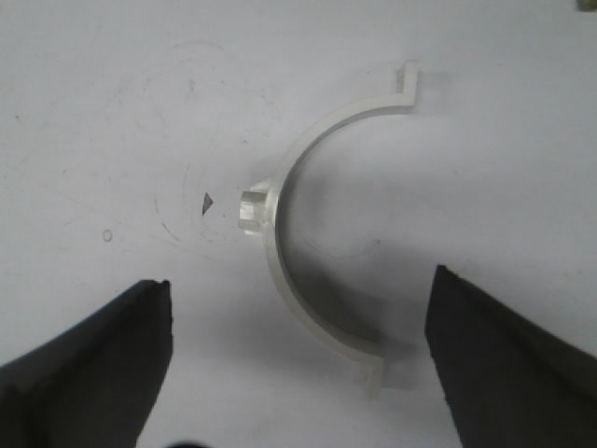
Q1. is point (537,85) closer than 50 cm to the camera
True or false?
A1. true

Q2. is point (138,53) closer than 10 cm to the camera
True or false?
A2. false

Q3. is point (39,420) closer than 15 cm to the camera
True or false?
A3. true

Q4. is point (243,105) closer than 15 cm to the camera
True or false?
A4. false

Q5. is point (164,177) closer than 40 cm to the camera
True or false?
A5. true

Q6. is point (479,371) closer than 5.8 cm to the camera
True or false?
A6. false

